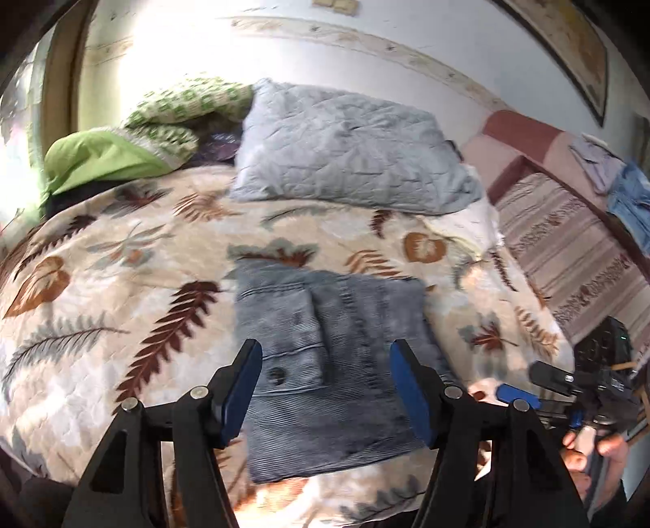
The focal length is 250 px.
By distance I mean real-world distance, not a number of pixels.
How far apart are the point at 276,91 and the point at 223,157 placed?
0.248 meters

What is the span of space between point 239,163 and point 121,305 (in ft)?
1.384

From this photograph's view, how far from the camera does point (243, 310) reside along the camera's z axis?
0.239 metres

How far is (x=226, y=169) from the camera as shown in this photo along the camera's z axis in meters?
0.590

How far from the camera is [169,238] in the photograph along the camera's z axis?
35.7cm

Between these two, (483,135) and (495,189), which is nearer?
(495,189)

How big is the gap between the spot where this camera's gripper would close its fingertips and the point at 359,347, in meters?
0.108

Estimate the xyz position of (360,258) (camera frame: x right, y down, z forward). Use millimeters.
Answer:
(65, -38, 440)

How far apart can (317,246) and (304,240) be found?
0.089ft

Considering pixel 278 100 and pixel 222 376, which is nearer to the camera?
pixel 222 376

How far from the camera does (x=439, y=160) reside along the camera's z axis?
55.4cm

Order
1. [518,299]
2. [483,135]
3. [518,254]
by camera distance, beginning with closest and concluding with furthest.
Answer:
[518,299] < [518,254] < [483,135]

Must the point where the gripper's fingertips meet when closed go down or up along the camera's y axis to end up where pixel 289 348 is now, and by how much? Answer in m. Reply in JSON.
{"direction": "down", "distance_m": 0.024}

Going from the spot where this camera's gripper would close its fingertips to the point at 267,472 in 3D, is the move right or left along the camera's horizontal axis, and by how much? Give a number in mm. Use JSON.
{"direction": "left", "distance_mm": 38}

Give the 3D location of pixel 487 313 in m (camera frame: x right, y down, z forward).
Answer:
(0.311, 0.064, 0.397)

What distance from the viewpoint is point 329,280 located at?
0.278 metres

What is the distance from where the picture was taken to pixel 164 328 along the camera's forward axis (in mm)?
237

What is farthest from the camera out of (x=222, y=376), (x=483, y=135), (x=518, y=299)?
(x=483, y=135)

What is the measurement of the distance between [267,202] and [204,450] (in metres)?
0.539

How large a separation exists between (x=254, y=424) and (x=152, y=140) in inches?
24.42

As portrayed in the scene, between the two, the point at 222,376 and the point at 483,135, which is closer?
the point at 222,376

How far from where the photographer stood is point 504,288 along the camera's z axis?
1.560 feet

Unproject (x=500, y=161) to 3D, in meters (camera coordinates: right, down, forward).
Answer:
(0.727, -0.485, 0.748)

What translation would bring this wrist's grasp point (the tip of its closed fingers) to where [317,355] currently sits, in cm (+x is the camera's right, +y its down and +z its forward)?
(-0.6, 3.0, 7.4)

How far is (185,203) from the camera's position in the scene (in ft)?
1.465

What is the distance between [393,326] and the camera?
26.1 cm

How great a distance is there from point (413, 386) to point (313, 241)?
38.4cm
